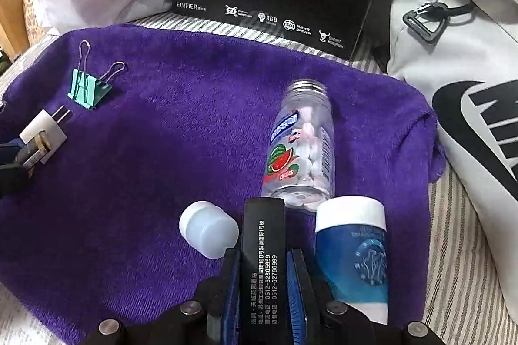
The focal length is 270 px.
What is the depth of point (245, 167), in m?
0.160
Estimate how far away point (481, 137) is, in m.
0.128
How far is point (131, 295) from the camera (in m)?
0.121
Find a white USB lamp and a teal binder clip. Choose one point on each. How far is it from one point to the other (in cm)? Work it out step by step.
White USB lamp: at (208, 228), depth ~ 12.0 cm
Teal binder clip: at (87, 89), depth ~ 16.9 cm
Difference in the image plane ~ 15.1 cm
Depth difference = 16.9 - 12.0 = 4.9 cm
Distance = sqrt(difference in the image plane**2 + depth difference**2) = sqrt(15.1**2 + 4.9**2) = 15.9 cm
